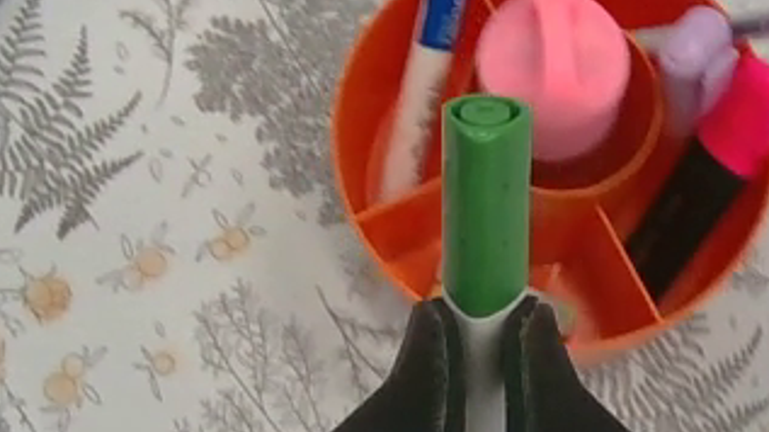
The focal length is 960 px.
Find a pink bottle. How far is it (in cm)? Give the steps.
Pixel: (551, 47)
Endpoints: (507, 0), (607, 130)
Size in the image = √((607 - 507)² + (130 - 0)²) = 164 px
Actual size ≈ 4.6 cm
Distance = focal length × actual size / size in the image = 960 × 4.6 / 164 = 26.9 cm
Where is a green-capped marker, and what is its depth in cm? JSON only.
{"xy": [486, 132], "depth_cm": 12.2}
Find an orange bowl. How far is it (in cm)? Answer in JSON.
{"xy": [588, 205], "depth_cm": 30.1}
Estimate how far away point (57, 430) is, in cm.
37.8
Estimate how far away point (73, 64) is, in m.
0.423
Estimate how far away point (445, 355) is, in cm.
11.8
